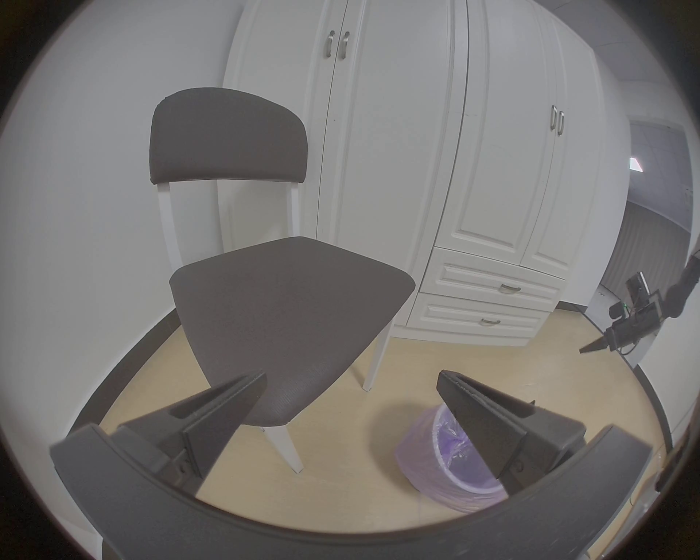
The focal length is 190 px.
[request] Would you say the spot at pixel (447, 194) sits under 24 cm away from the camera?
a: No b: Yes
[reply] a
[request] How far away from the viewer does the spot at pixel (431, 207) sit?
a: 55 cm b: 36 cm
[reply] a
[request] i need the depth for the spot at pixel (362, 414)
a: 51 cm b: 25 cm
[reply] a
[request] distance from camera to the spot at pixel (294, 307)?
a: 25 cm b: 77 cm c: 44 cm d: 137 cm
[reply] a
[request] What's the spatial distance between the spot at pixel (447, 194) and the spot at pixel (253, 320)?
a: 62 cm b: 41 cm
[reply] a
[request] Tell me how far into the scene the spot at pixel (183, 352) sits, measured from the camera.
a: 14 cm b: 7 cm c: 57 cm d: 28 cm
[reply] c
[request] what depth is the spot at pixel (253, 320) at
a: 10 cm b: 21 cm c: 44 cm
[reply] b
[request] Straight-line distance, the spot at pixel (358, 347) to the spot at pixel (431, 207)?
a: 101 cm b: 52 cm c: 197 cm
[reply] b
